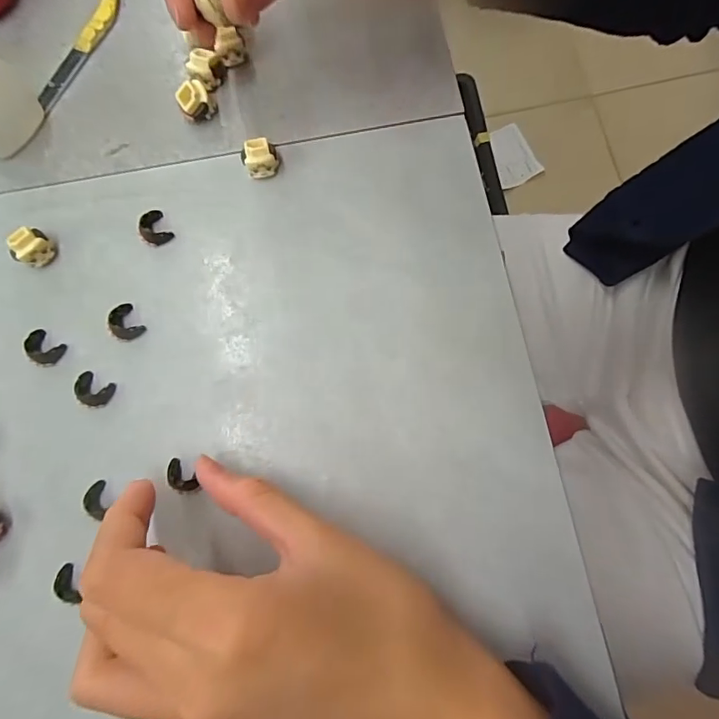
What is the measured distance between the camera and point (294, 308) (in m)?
0.216

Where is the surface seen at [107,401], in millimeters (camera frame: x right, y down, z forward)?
(-111, 19, 206)

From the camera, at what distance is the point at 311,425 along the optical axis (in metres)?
0.206

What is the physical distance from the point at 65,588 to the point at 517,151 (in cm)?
112.6

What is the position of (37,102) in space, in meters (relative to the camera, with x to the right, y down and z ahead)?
(-0.158, -0.126, 0.231)

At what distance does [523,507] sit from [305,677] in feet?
0.364

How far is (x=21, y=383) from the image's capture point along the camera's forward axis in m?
0.207

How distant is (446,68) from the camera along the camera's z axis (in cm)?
23.6

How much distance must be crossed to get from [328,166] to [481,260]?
88 millimetres

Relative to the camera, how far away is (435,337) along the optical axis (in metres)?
0.215

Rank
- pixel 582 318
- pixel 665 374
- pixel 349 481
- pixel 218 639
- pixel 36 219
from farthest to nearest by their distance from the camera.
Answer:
1. pixel 582 318
2. pixel 665 374
3. pixel 36 219
4. pixel 349 481
5. pixel 218 639

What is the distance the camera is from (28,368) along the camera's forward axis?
0.686ft

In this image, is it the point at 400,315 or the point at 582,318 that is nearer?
the point at 400,315

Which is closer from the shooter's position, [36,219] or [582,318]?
[36,219]

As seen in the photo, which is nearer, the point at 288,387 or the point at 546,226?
the point at 288,387

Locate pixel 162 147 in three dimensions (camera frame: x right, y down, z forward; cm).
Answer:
(-9.6, -10.4, 23.0)

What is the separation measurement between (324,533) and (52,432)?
0.129m

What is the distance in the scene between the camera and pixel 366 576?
0.513ft

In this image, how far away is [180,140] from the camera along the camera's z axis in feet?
0.757

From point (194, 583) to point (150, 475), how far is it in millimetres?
81

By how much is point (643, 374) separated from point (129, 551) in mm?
361

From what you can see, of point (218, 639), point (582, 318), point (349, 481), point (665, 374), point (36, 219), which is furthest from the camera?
point (582, 318)

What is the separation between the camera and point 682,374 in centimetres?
34.0
